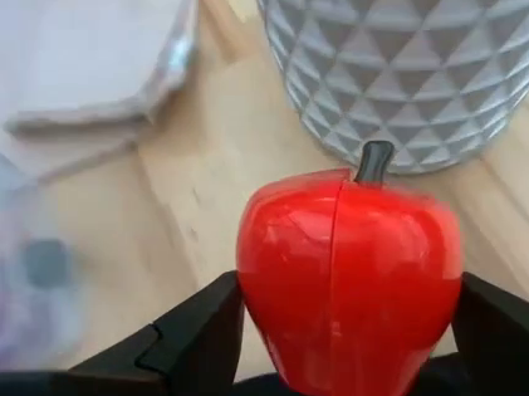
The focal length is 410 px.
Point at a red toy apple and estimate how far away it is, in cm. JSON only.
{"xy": [348, 254], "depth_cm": 8.0}
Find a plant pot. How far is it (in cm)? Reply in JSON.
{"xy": [410, 64], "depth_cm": 13.4}
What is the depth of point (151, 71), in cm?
23.9
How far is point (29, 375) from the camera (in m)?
0.036
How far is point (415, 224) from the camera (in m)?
0.084
